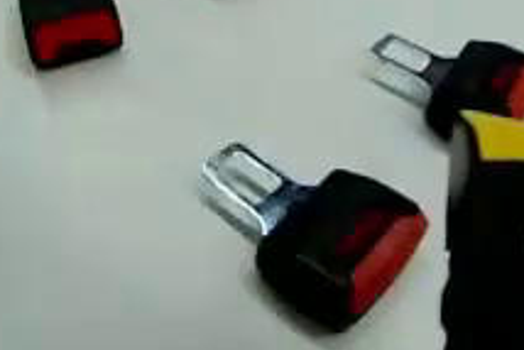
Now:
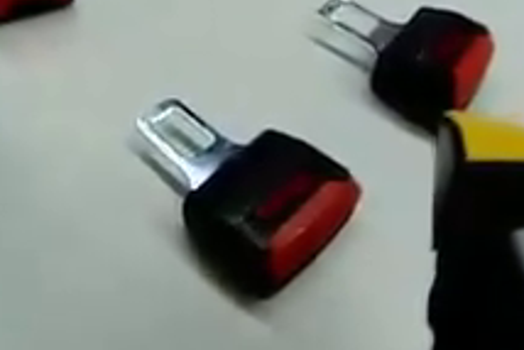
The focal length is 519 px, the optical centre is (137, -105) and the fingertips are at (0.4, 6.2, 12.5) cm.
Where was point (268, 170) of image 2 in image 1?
[339, 210]
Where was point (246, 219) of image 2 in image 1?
[319, 259]
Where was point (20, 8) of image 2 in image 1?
[68, 53]
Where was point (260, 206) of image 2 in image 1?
[334, 246]
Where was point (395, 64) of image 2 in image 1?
[449, 99]
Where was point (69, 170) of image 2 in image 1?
[127, 214]
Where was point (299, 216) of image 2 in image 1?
[375, 253]
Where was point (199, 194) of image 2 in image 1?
[271, 239]
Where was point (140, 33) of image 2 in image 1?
[193, 76]
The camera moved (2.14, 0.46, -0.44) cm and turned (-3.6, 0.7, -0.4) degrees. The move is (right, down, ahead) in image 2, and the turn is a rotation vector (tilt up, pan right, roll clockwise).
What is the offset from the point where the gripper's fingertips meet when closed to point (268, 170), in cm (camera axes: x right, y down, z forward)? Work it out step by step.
In image 1: (339, 210)
Lens distortion: too large to triangulate
Depth by eye ~ 15.0 cm
Right of the camera ~ 4.3 cm
Down from the camera ~ 9.1 cm
Offset = (right, down, depth) - fingertips = (4.3, 9.1, 15.0) - (0.4, 6.2, 12.5) = (3.9, 2.9, 2.5) cm
Between the fingers? no
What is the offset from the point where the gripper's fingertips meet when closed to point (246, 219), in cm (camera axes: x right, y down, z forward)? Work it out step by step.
In image 1: (319, 259)
Lens distortion: too large to triangulate
Depth by eye ~ 13.4 cm
Right of the camera ~ 3.4 cm
Down from the camera ~ 10.0 cm
Offset = (right, down, depth) - fingertips = (3.4, 10.0, 13.4) - (0.4, 6.2, 12.5) = (3.0, 3.8, 0.9) cm
Between the fingers? no
